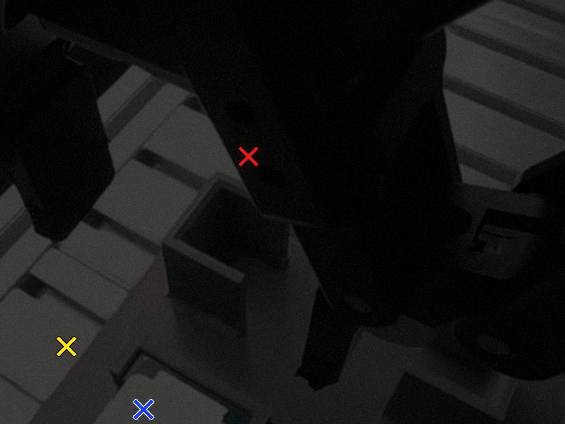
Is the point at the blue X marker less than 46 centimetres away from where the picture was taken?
yes
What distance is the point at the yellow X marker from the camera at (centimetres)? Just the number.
26.6
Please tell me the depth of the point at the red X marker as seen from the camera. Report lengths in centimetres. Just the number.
9.1
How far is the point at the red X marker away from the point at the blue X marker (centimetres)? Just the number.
16.5
